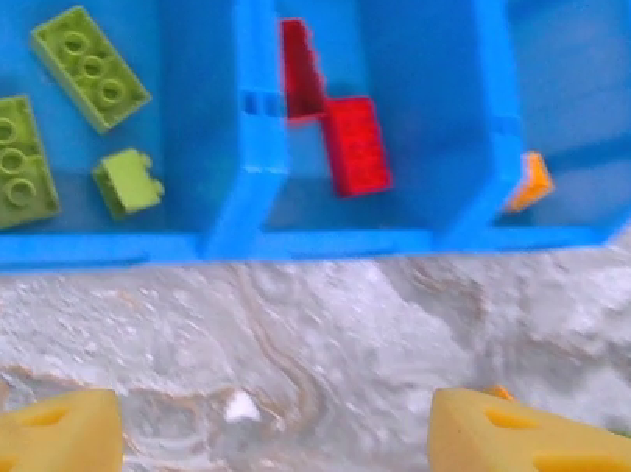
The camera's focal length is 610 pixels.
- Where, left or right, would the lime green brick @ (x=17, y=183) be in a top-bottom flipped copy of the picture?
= left
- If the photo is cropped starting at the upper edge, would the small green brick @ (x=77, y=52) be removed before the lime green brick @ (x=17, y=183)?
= yes
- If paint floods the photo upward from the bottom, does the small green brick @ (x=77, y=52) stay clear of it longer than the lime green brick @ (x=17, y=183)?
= yes
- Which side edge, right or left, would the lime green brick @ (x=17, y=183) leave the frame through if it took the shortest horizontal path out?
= left
